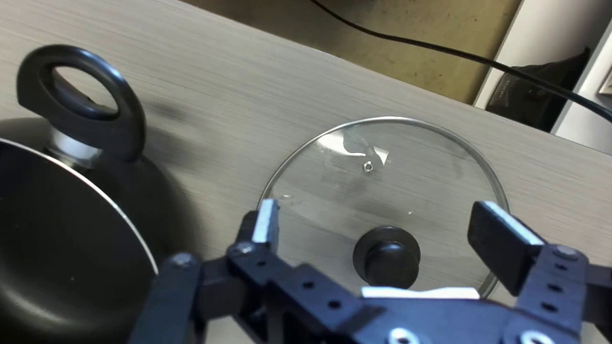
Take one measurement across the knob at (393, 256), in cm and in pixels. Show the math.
Physical size ~ 6.3 cm
Endpoints: (353, 253), (419, 259)
Size in the image = sqrt((419 - 353)**2 + (259 - 253)**2) = 66 px
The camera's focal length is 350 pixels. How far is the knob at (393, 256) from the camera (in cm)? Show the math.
Distance from the camera = focal length * physical size / size in the image = 350 * 6.3 / 66 = 33.4 cm
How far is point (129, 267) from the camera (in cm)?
35.5
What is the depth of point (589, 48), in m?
0.832
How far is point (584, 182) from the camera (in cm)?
32.6
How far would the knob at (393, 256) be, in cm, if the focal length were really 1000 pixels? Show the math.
Distance from the camera = focal length * physical size / size in the image = 1000 * 6.3 / 66 = 95.5 cm
